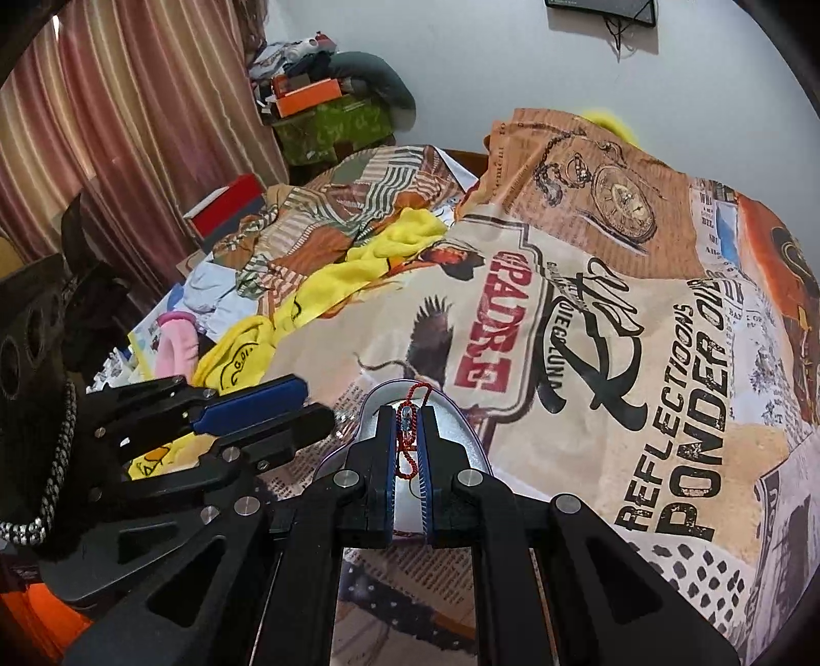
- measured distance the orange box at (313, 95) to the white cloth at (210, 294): 1012 millimetres
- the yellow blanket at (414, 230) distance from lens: 453 millimetres
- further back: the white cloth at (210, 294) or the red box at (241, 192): the red box
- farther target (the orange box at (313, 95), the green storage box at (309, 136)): the green storage box
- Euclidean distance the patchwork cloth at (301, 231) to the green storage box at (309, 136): 881 millimetres
